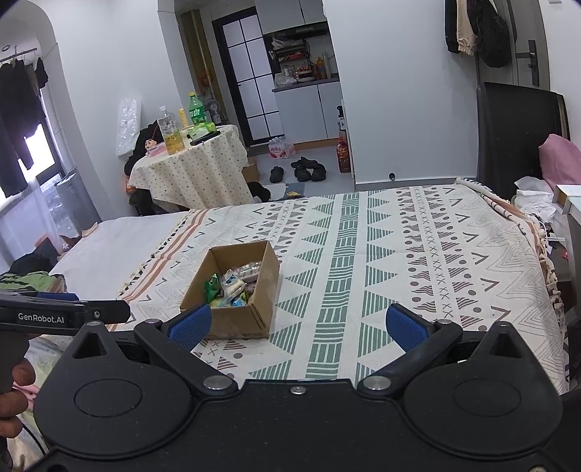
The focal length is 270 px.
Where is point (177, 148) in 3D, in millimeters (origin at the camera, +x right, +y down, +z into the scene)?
(-536, -402, 1076)

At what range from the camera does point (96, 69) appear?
1214 mm

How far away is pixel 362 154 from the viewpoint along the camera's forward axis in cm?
173.4

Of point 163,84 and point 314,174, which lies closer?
point 163,84

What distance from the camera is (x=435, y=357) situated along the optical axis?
67mm

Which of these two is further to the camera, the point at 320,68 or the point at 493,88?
the point at 320,68

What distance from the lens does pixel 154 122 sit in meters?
1.673

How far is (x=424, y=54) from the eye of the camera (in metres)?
1.220

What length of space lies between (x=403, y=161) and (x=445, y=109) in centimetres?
47.2

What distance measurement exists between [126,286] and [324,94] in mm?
2620

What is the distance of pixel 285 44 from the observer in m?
2.617

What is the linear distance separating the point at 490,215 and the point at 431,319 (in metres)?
0.359

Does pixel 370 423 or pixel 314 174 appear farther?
pixel 314 174

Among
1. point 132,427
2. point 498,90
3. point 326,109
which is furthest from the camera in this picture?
point 326,109

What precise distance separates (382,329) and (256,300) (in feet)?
0.744

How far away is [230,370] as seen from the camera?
1.440 feet

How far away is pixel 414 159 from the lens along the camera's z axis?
1661 millimetres

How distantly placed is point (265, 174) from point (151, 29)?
67.18 inches

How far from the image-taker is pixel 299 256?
68.4 centimetres

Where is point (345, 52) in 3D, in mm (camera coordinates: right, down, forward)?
(288, -1126, 1336)

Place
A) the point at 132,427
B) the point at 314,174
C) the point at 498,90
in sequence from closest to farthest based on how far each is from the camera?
the point at 132,427
the point at 498,90
the point at 314,174

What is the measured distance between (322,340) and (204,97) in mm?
3534

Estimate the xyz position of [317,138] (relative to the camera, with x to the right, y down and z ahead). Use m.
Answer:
(0.222, -1.123, 2.895)
